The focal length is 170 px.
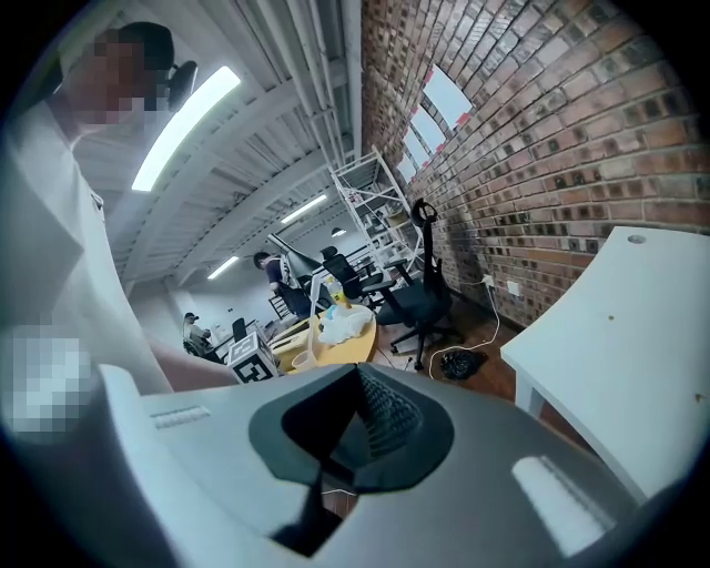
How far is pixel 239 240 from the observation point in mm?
3566

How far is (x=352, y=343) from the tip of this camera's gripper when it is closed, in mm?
502

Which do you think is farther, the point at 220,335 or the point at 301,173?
the point at 220,335

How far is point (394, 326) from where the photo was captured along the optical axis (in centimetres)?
192.8

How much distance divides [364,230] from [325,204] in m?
2.171

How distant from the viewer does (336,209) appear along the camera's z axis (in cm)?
380.2

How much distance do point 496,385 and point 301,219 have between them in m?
4.344

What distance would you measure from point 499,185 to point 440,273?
67.5 centimetres

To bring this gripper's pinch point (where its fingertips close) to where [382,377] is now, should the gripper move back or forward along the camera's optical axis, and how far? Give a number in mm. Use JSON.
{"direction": "back", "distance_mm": 23}

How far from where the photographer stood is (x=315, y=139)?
7.257ft

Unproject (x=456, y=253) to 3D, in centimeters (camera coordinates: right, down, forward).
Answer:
(92.2, -25.8, 141.3)

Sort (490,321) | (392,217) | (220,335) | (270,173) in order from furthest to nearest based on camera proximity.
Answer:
(220,335), (270,173), (392,217), (490,321)

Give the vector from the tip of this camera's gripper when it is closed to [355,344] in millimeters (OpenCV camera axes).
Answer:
(2, 169, 461)

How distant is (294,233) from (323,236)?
2.428 feet

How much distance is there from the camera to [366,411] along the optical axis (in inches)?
3.46

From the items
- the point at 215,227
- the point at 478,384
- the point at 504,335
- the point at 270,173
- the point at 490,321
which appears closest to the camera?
the point at 478,384

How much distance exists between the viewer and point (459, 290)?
5.565 ft

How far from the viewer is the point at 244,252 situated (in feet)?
12.541

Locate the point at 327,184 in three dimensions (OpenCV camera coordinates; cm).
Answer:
(-66.5, -220.9, 349.8)

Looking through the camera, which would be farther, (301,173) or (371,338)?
(301,173)

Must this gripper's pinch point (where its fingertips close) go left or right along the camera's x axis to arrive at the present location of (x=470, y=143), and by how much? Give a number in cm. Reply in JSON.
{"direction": "right", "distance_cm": 58.3}

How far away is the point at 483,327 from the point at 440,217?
3.330 feet

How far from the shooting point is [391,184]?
204.7 centimetres

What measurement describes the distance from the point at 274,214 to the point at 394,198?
296.4cm

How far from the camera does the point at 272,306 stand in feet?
13.524

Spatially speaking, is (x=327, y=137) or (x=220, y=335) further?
(x=220, y=335)

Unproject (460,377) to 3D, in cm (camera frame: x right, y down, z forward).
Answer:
(67.9, 63.1, 90.6)
